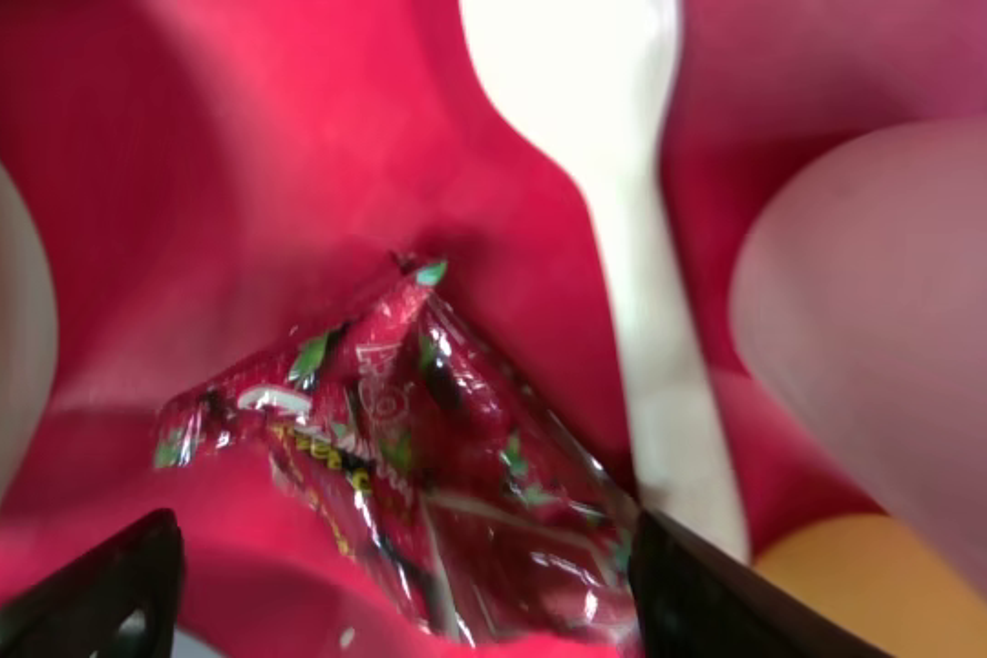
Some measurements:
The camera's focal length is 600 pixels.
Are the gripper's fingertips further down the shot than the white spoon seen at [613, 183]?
Yes.

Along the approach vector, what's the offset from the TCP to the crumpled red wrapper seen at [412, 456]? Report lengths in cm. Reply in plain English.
The axial distance from the jaws to the crumpled red wrapper seen at [412, 456] is 1.8 centimetres.

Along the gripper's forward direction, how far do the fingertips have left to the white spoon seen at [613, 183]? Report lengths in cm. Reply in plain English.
In the gripper's forward direction, the gap from the tips to the white spoon seen at [613, 183] measures 3.5 centimetres.

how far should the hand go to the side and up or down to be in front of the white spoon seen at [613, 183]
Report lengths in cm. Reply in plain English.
The sideways and vertical offset from the gripper's axis to the white spoon seen at [613, 183] is 3.7 centimetres to the right and 4.9 centimetres up.

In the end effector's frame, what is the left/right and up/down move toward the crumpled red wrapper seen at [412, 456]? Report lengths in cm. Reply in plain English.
To center the crumpled red wrapper seen at [412, 456] on the tool axis, the gripper moves 0.1 centimetres to the right and 0.3 centimetres up.

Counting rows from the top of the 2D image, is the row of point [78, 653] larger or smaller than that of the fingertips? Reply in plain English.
The row number is larger for point [78, 653].

